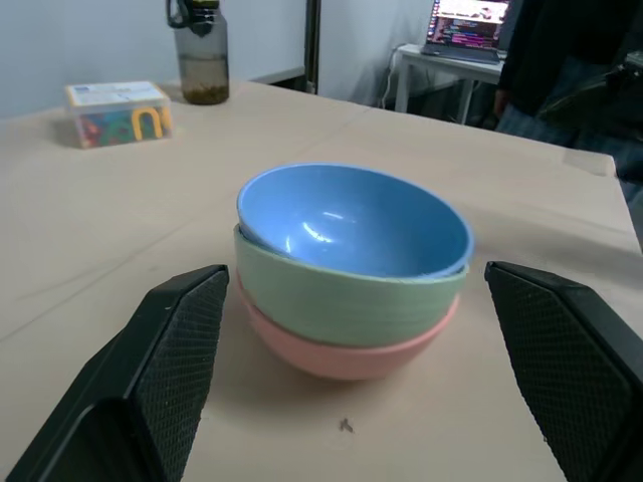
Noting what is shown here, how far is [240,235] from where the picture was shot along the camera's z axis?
0.689 ft

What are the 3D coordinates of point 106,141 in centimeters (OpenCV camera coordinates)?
(-28.5, -13.8, 52.3)

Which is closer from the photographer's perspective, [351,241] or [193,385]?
[193,385]

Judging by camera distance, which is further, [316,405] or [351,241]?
[351,241]

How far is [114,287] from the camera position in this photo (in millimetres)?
300

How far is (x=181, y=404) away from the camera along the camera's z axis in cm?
7.2

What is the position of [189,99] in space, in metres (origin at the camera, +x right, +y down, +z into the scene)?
(-0.230, -0.253, 0.689)

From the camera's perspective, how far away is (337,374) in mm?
209

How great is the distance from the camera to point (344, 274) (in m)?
0.17

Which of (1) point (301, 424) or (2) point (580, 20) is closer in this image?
(1) point (301, 424)

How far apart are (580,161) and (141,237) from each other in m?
0.61

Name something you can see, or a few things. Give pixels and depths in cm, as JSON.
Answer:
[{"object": "green bowl", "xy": [333, 301], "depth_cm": 18.1}, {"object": "pink bowl", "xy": [333, 353], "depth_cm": 19.6}]

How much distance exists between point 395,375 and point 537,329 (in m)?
0.18

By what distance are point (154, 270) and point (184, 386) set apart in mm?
267

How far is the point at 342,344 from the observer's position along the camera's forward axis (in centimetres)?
19.2

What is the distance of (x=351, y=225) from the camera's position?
29.1 centimetres

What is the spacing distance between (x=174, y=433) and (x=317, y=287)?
0.11 meters

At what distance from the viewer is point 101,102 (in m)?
0.50
